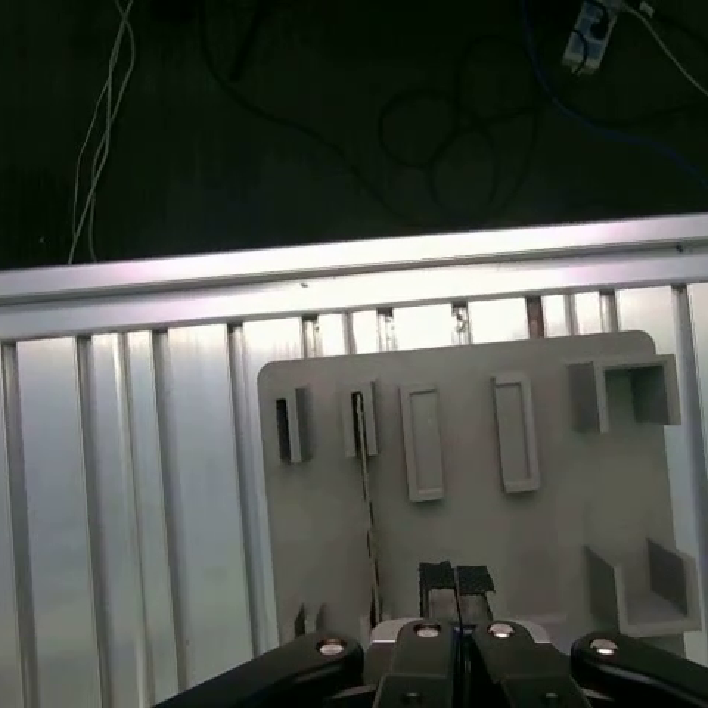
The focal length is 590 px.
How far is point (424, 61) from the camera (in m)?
1.160
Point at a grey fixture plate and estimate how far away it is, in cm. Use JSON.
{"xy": [506, 472], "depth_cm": 29.2}
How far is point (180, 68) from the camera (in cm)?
115.6
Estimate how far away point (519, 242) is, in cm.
31.2
